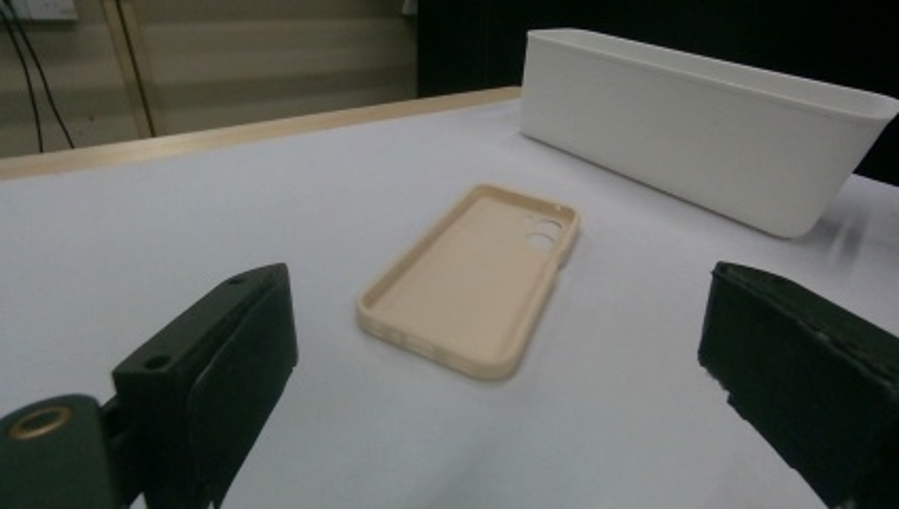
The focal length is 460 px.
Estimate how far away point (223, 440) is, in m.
0.068
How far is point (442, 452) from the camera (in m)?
0.170
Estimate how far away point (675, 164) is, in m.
0.360
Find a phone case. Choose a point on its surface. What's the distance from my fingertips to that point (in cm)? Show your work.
Where the fingertips would meet: pixel (489, 285), depth ≈ 11.4 cm
Phone case: pixel (454, 302), depth ≈ 24.1 cm
Ahead = object depth - fingertip depth = 24.1 - 11.4 = 12.7 cm
Right of the fingertips ≈ -0.7 cm
Down from the fingertips ≈ 1.7 cm
Total distance = √(ahead² + right² + down²) = √(12.7² + (-0.7)² + 1.7²) = 12.8 cm
